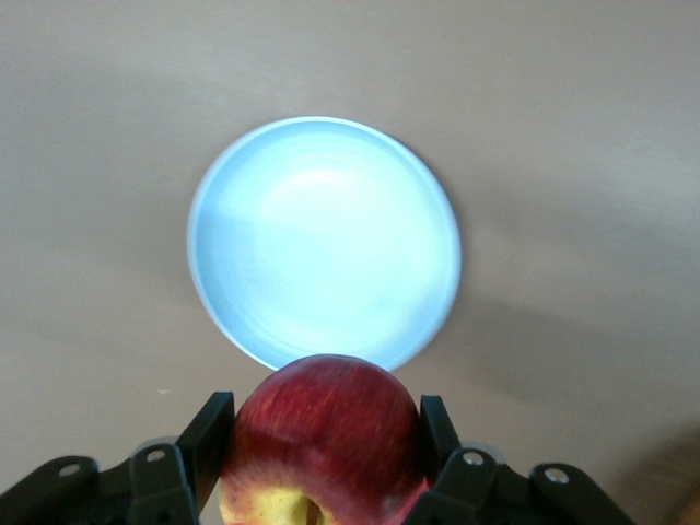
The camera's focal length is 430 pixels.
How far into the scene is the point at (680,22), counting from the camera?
0.256m
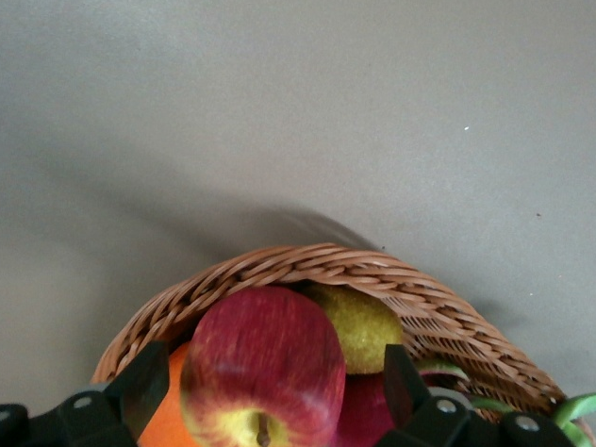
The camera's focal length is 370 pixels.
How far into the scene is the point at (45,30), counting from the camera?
0.199m
